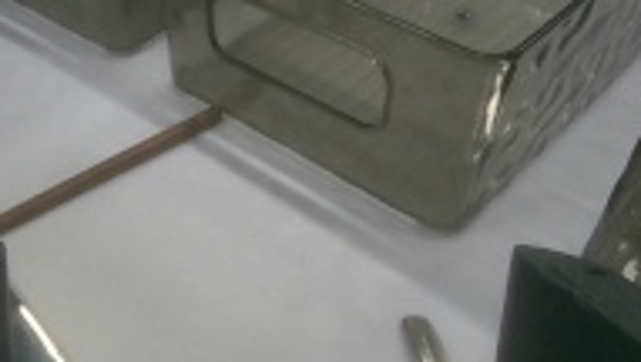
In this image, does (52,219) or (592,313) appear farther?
(52,219)

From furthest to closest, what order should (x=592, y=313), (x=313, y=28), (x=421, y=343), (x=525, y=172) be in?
(x=525, y=172) > (x=313, y=28) > (x=421, y=343) > (x=592, y=313)

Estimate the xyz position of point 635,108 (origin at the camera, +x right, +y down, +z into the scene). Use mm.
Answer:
(129, -29, 336)

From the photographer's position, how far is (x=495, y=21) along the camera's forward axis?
38.0 cm

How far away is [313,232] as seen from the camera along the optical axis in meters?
0.274

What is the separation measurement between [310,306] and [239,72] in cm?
10.4

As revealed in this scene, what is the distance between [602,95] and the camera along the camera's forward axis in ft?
1.117

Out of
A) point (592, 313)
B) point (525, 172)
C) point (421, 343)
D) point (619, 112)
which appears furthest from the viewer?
point (619, 112)

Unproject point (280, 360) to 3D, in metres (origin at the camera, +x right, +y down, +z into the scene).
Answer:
(-0.013, 0.057, 0.232)

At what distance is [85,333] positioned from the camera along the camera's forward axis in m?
0.233

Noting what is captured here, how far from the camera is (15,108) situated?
1.044ft

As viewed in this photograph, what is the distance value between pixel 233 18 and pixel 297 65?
58 mm

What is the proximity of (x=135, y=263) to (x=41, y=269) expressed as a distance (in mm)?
35

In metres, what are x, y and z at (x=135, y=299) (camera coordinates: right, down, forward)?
(-0.064, 0.041, 0.244)

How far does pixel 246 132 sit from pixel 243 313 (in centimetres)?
9.5

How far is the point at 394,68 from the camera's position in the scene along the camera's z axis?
0.246 metres

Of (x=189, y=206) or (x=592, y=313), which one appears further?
(x=189, y=206)

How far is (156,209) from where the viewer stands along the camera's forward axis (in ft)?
0.910

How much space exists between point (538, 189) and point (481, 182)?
0.138 feet

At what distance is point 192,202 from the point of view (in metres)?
0.281

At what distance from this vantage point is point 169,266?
25.6 centimetres

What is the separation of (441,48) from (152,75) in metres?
0.158

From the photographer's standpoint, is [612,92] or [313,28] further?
[612,92]
